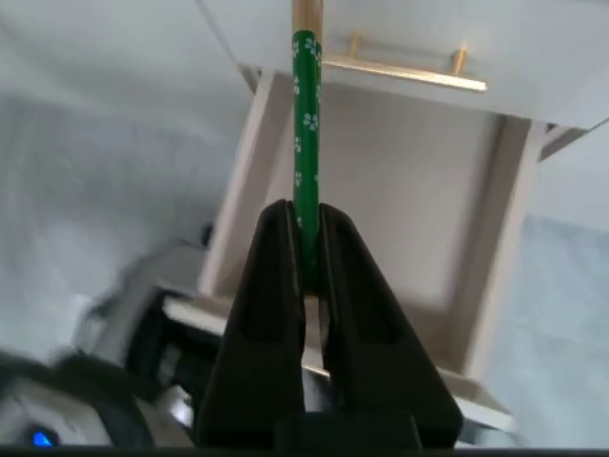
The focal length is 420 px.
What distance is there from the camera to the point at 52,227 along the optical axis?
108.2 cm

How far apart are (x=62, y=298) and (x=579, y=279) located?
1.227m

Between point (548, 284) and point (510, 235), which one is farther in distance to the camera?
point (548, 284)

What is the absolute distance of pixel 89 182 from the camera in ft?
3.525

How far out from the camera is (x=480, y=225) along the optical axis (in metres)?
0.600

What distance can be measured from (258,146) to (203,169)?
19.42 inches

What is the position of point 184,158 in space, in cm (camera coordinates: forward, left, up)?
(103.7, 30.6, 17.9)

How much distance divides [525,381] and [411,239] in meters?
0.490

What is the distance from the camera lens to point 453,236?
0.624 metres

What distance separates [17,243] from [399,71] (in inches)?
45.58

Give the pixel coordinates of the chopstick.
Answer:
(306, 76)

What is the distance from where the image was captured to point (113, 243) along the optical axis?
105.2cm

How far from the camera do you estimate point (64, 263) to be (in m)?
1.075

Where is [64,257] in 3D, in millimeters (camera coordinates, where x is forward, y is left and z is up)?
(1075, 650, -77)

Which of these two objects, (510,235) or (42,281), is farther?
(42,281)

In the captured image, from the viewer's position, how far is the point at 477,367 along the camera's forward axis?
49.8cm

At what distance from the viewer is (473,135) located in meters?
0.604
